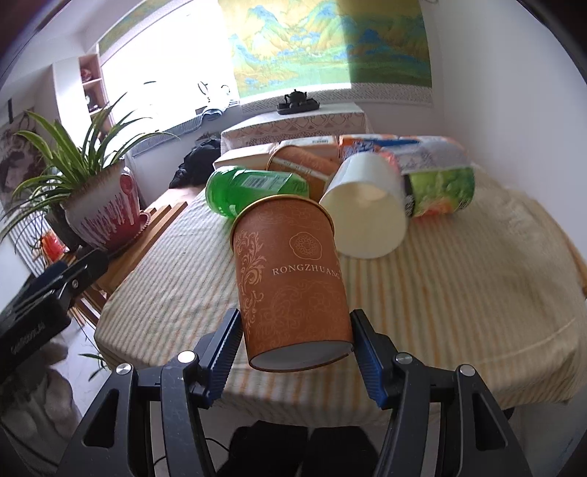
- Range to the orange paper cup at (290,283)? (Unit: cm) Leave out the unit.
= 10.0
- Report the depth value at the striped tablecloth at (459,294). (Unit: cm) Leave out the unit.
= 14.7
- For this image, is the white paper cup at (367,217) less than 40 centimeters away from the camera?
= Yes.
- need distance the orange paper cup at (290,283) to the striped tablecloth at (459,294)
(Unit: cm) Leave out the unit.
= 14.6
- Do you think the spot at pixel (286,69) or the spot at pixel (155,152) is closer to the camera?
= spot at pixel (286,69)
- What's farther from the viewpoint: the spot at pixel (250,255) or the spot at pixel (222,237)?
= spot at pixel (222,237)
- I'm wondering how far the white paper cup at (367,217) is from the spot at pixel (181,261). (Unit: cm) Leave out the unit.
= 20.4
